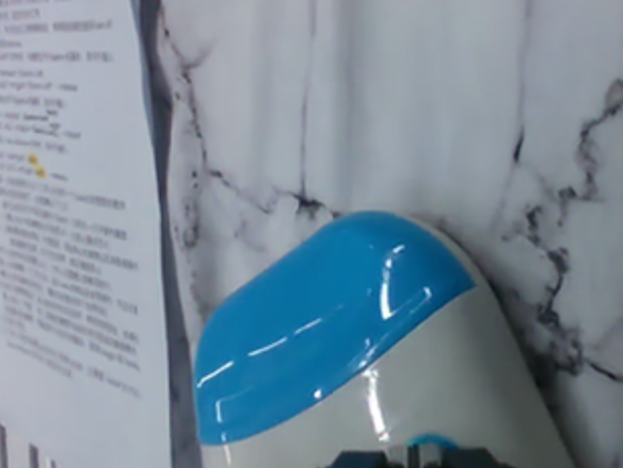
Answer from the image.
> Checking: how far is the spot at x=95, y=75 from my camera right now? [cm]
41.7 cm
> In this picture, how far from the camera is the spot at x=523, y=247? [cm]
26.1 cm
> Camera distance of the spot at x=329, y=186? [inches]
12.6 in
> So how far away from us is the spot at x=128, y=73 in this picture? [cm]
39.6 cm
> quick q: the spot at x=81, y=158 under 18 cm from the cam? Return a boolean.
false
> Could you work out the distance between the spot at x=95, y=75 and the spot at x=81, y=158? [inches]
1.7 in
